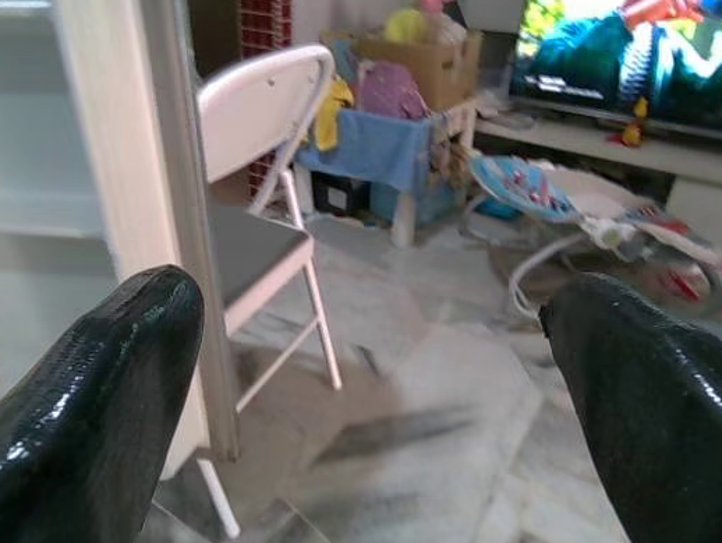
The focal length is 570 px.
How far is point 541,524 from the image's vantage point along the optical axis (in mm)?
996

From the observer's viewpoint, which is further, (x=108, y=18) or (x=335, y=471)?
(x=335, y=471)

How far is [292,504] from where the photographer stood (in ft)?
3.286

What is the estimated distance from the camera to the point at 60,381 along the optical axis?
6.1cm

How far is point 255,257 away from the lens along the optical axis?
957 mm

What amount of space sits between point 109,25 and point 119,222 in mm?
170

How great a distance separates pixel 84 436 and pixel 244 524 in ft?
3.323

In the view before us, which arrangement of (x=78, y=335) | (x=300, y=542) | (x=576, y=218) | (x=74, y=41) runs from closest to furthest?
(x=78, y=335) → (x=74, y=41) → (x=300, y=542) → (x=576, y=218)

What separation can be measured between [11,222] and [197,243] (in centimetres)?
18.4

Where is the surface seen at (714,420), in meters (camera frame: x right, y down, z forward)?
(0.039, 0.017, 0.065)

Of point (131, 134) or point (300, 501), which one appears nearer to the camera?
point (131, 134)

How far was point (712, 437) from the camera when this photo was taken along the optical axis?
0.065m

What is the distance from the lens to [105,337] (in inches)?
2.74

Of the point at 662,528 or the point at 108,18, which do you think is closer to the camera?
the point at 662,528

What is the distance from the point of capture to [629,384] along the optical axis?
8.0cm

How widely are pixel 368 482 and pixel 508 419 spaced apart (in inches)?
13.38

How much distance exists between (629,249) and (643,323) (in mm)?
1473

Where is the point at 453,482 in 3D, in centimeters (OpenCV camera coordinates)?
(17.1, 39.1, 106.1)

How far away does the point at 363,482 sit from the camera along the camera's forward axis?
105.0 cm

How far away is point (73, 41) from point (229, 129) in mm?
309

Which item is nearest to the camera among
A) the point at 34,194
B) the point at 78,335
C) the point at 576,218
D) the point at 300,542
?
the point at 78,335

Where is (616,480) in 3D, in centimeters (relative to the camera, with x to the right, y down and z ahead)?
(3.7, 3.0, 8.3)

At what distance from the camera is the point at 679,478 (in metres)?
0.070
